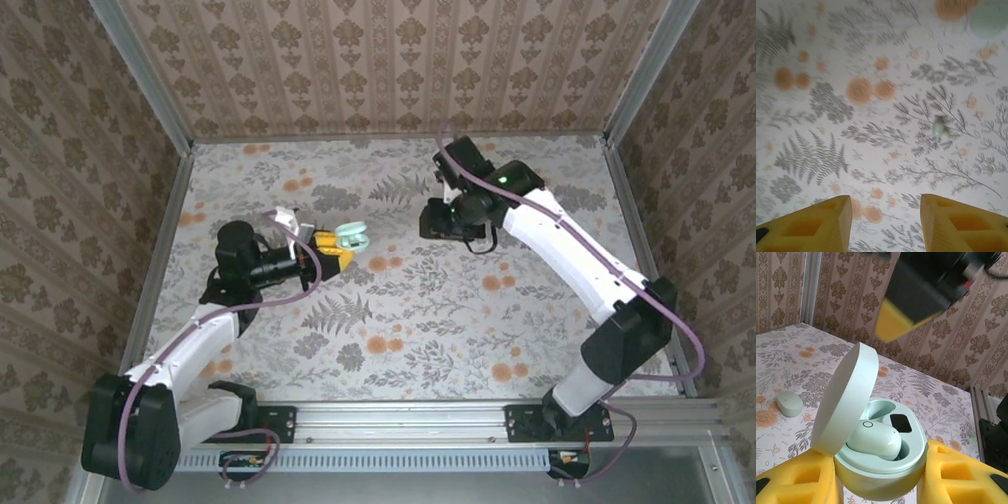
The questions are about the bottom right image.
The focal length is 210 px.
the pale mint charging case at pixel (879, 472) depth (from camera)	6.6 cm
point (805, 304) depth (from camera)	83.2 cm
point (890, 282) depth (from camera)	17.8 cm
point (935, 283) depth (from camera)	17.9 cm
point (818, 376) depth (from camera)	54.0 cm
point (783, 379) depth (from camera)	48.7 cm
